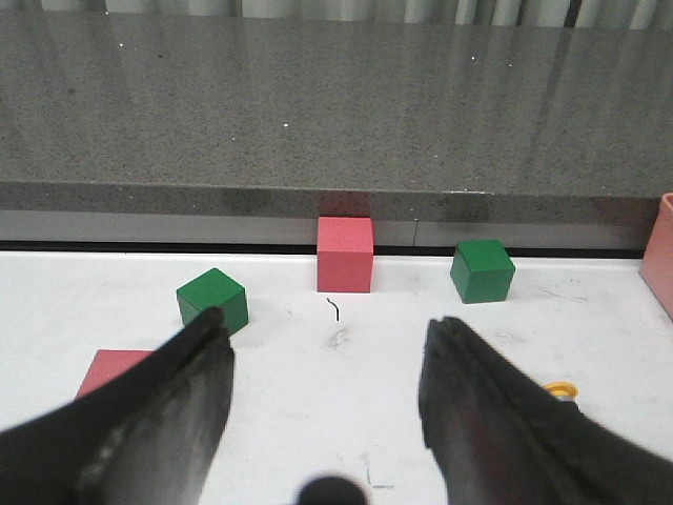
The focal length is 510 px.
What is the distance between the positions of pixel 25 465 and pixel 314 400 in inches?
16.67

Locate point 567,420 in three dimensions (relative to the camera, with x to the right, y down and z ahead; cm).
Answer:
(3.4, 2.8, 7.6)

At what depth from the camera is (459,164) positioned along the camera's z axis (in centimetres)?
61.4

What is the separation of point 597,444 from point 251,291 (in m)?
0.518

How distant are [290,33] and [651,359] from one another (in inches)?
31.55

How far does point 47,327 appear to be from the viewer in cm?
52.2

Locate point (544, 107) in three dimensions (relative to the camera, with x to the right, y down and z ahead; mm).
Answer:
(299, -175, 751)

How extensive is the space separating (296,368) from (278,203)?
0.607 feet

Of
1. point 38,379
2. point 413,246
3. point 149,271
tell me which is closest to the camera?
point 38,379

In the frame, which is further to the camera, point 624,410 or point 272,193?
point 272,193

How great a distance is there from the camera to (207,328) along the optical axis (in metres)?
0.102

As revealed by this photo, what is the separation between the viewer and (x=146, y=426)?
7.5cm

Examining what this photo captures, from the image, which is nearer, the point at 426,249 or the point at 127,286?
the point at 127,286

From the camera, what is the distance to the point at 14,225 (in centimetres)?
60.5

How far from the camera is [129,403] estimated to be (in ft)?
0.248

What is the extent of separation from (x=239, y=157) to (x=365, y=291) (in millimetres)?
219

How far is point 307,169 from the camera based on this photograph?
0.596 meters

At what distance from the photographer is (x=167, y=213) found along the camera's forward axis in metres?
0.588

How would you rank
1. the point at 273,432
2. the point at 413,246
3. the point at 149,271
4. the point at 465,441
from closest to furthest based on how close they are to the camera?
the point at 465,441
the point at 273,432
the point at 149,271
the point at 413,246

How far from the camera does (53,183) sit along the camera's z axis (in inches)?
22.09

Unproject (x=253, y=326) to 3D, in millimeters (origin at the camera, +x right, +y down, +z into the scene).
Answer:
(-86, 100, 530)

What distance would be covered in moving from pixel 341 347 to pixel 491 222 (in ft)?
0.755

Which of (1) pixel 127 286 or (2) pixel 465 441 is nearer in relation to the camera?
(2) pixel 465 441
